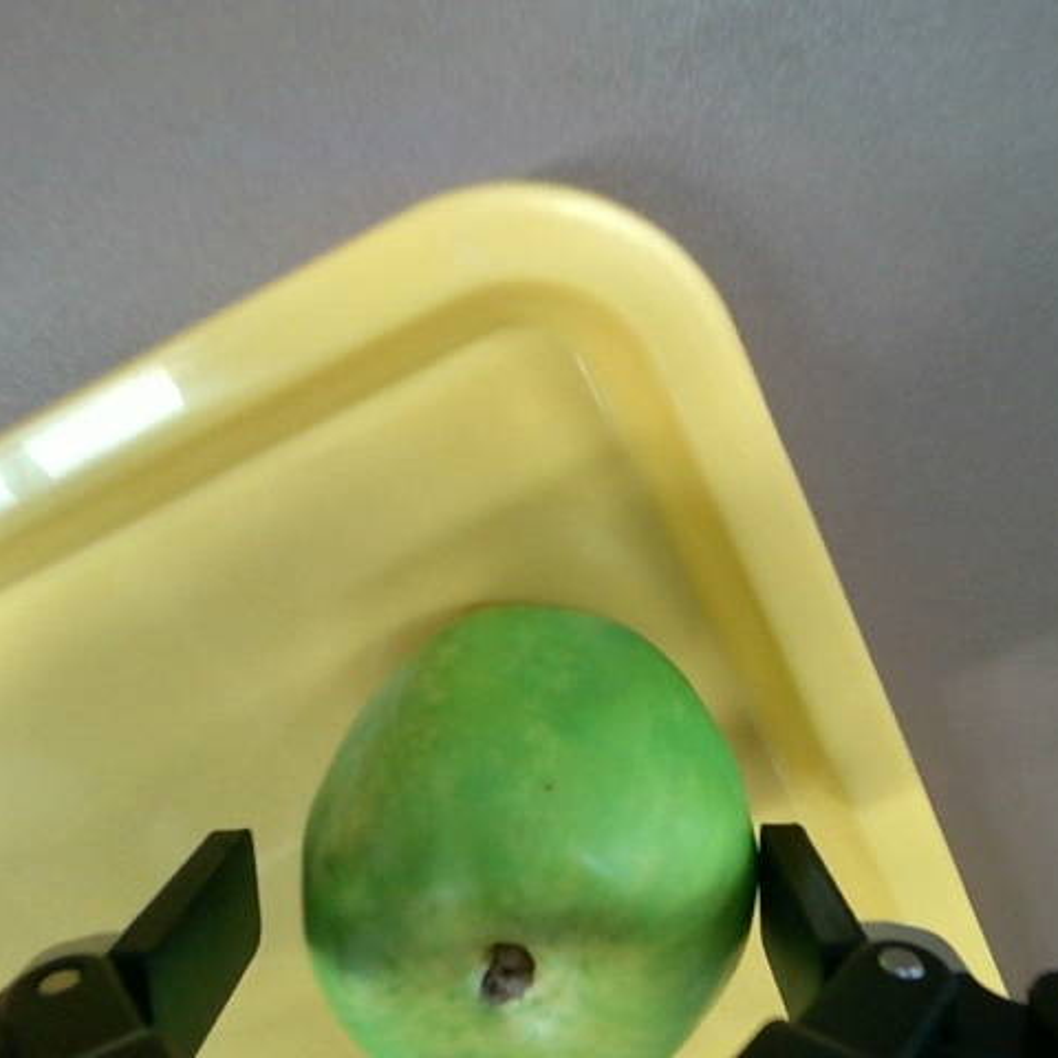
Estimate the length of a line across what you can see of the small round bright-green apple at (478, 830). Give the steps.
Physical size ≈ 7.4 cm
Edges: (307, 830), (750, 830)
Size in pixels = 750 − 307 = 443 px
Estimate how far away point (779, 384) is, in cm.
16.7
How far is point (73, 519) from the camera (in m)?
0.15
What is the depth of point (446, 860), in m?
0.12
